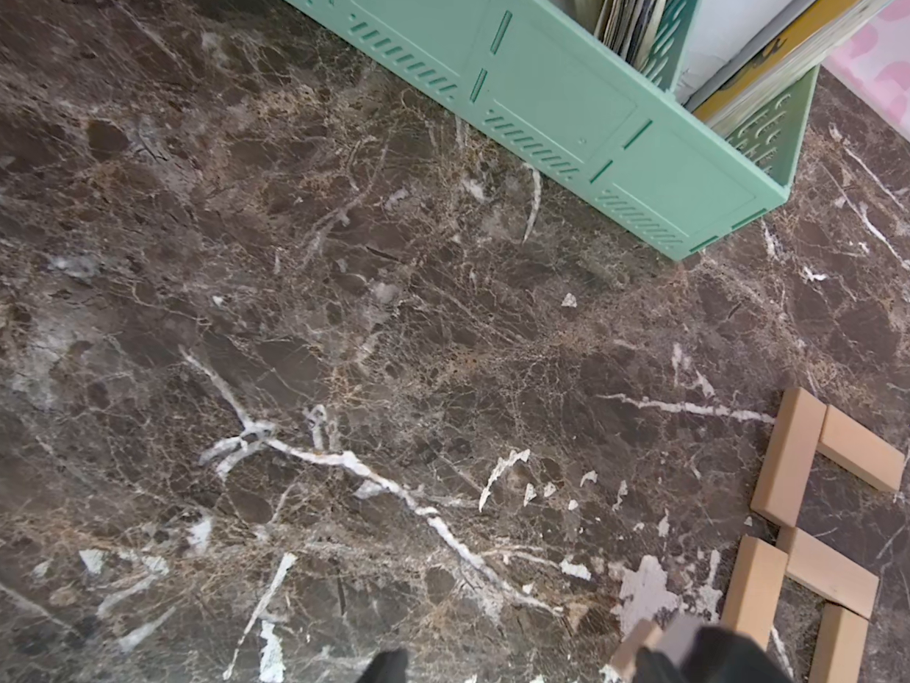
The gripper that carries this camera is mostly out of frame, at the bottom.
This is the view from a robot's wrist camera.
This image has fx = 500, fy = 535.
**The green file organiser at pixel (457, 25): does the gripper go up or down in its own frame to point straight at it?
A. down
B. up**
B

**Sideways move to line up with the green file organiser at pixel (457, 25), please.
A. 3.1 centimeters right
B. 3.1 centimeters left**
B

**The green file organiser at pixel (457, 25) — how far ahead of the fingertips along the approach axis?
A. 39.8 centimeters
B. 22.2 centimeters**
B

